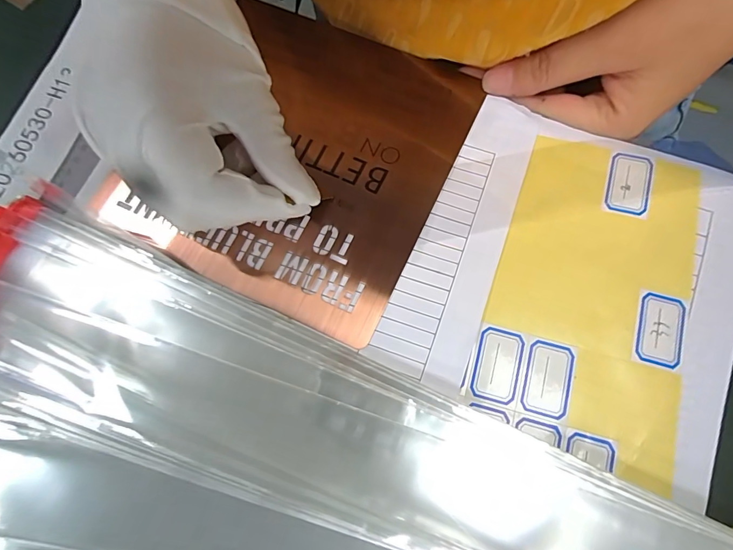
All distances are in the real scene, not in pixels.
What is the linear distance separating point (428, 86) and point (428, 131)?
29 mm

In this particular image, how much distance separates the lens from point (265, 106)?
6.59 inches

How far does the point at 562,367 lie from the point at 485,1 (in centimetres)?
17.3

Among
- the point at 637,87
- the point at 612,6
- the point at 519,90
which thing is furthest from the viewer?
the point at 519,90

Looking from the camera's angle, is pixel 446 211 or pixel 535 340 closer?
pixel 535 340

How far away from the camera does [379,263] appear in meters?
0.18

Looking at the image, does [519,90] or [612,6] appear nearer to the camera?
[612,6]

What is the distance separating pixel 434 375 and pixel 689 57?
17.8cm

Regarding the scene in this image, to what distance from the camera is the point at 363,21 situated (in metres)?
0.23

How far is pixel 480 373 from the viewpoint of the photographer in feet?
0.54

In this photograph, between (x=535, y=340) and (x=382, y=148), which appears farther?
(x=382, y=148)

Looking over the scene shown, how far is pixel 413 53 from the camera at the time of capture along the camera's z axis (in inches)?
8.44

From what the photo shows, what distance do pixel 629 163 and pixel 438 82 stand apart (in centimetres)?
10.5

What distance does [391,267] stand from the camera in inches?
7.19

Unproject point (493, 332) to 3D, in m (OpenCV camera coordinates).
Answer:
(0.057, 0.026, 0.170)

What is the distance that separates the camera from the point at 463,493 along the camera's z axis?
231 millimetres

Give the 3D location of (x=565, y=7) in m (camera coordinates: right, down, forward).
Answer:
(0.085, -0.114, 0.166)

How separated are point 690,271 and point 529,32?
0.431 ft

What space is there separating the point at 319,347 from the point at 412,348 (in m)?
0.04

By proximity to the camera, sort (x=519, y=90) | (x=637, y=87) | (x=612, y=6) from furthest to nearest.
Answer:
1. (x=519, y=90)
2. (x=637, y=87)
3. (x=612, y=6)

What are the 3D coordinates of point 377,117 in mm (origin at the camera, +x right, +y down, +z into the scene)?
(7, -83, 207)

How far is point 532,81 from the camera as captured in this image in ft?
0.64

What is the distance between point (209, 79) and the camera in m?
0.15
